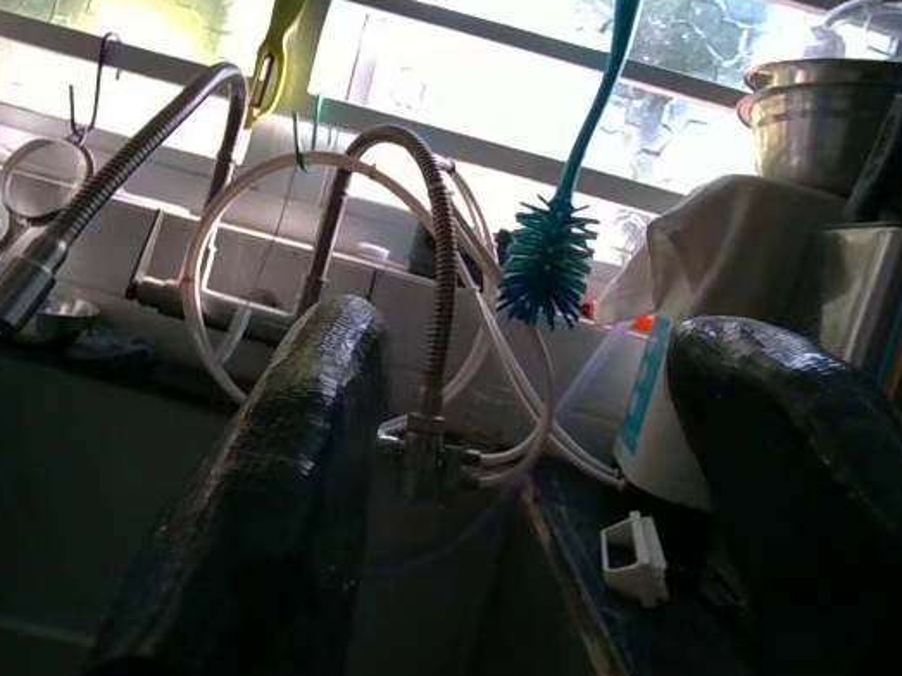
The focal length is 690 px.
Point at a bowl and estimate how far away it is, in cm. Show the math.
Pixel: (816, 130)
Opposite edges: (818, 83), (818, 188)
Size in pixels = 188 - 83 = 105 px
True size ≈ 7.0 cm
Distance from the camera = focal length · true size / size in pixels = 690 · 7.0 / 105 = 46.0 cm
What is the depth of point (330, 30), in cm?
60.8
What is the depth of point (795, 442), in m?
0.068
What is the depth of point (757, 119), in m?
0.515
